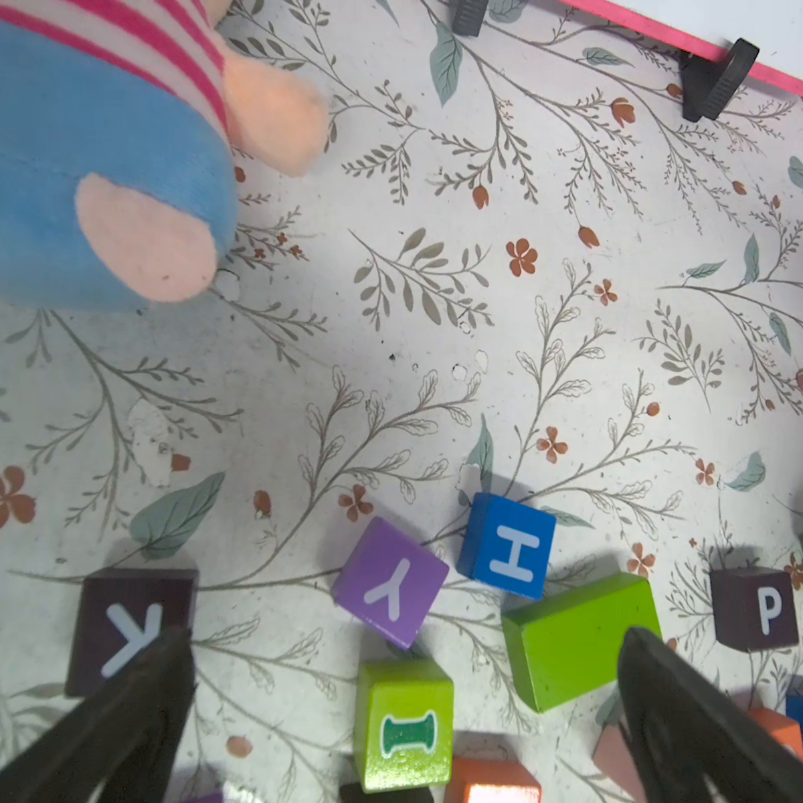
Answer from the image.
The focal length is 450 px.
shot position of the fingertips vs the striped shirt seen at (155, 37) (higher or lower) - Lower
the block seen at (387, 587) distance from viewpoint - 15.0 cm
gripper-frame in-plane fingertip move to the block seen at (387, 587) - Left by 1.0 cm / down by 3.2 cm
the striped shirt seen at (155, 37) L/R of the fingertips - Left
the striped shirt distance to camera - 10.5 cm
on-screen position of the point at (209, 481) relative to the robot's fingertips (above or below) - Above
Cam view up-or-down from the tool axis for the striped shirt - Up
